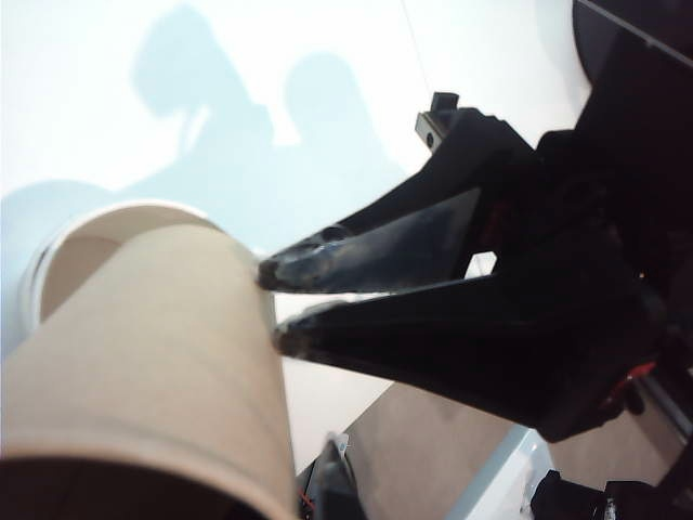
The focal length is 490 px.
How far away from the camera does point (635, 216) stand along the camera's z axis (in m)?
0.133

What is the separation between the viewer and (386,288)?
0.158 m

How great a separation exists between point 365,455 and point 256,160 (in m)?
1.293

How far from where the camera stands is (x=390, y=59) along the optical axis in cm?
40.5

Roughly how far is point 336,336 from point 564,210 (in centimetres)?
7.3

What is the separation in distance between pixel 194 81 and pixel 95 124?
0.064m

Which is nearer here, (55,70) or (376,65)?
(55,70)

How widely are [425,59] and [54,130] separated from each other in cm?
30.6

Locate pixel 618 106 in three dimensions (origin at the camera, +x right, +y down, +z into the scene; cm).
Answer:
(7.1, -4.2, 13.3)

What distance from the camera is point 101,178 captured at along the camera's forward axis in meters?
0.257

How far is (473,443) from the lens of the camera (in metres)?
1.821

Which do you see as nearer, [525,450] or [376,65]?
[376,65]

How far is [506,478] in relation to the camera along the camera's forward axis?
52.6 cm

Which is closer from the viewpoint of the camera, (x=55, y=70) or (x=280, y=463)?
(x=280, y=463)

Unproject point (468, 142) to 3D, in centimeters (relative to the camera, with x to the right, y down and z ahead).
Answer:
(3.4, -3.6, 15.0)

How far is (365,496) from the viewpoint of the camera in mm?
1443

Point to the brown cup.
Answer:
(152, 358)

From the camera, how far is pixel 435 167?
0.150m
